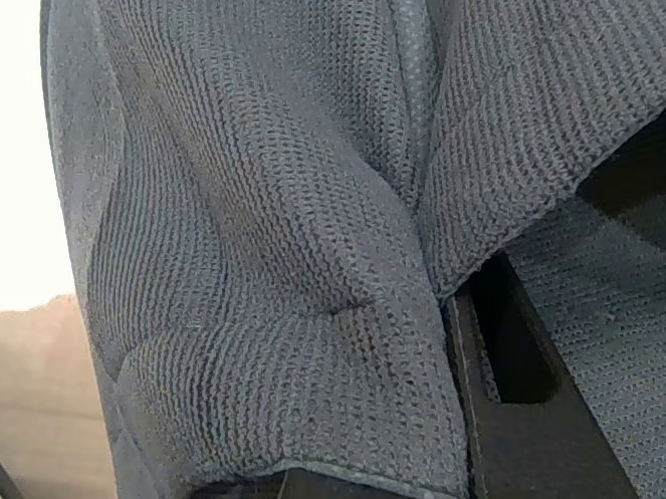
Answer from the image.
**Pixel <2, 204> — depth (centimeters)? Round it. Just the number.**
59

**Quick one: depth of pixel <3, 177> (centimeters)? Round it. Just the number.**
59

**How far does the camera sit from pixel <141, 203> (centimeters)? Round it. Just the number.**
11

